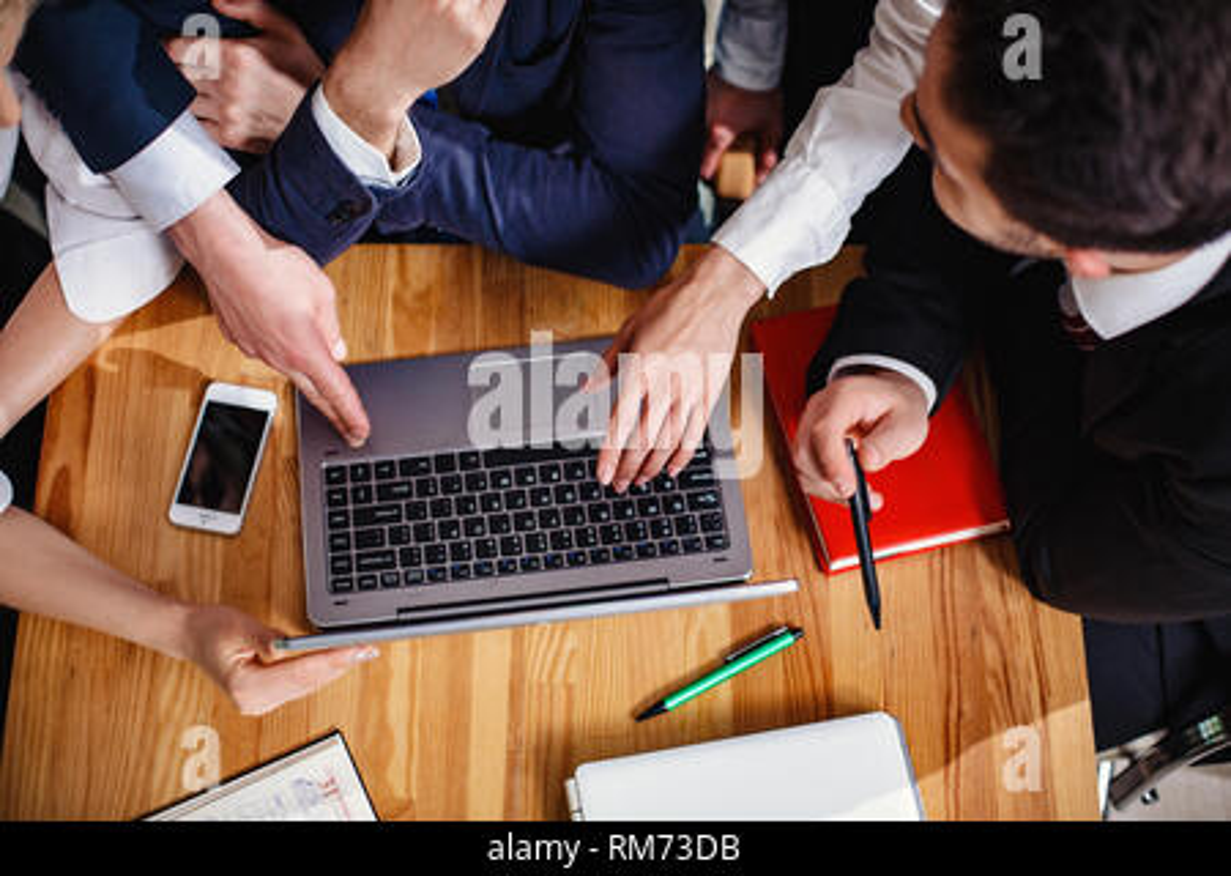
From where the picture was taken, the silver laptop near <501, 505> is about 99 cm away.
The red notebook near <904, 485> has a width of 16 cm.
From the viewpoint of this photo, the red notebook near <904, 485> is 100 cm away.
